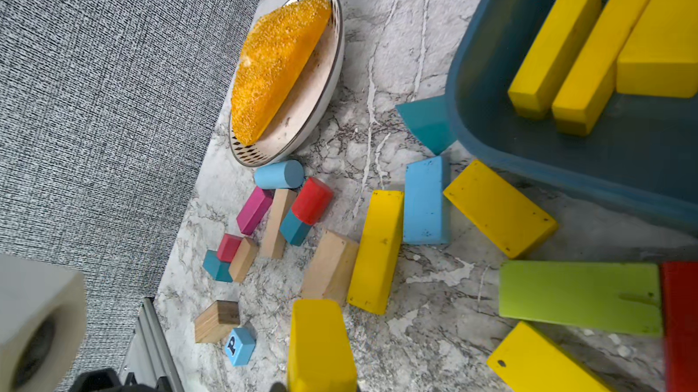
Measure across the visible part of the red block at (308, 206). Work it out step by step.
Real span ≈ 4.1 cm
Edges: (300, 220), (323, 183)
Span in pixels = √((323 − 300)² + (220 − 183)²) = 44 px
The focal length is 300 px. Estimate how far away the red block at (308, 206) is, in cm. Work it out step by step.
Depth = focal length × real span / span in pixels = 300 × 4.1 / 44 = 28.0 cm
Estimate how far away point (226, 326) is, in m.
0.362
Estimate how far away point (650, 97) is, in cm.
14.8
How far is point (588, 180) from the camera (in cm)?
11.1
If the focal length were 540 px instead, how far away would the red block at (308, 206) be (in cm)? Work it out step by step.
Depth = focal length × real span / span in pixels = 540 × 4.1 / 44 = 50.3 cm
